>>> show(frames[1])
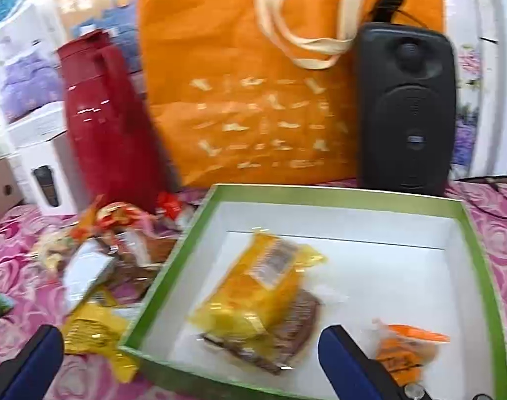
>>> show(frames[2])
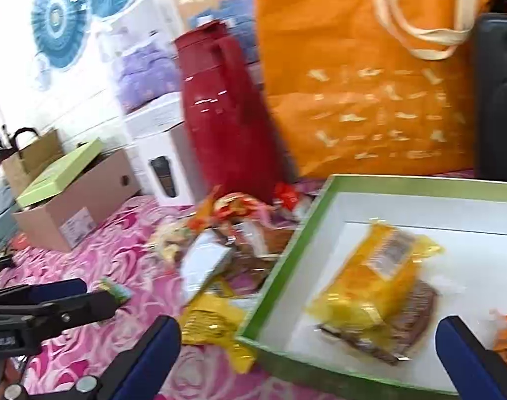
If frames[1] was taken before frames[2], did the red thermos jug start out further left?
Yes.
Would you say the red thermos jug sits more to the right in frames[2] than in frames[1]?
Yes.
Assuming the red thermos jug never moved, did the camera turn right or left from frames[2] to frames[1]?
Right.
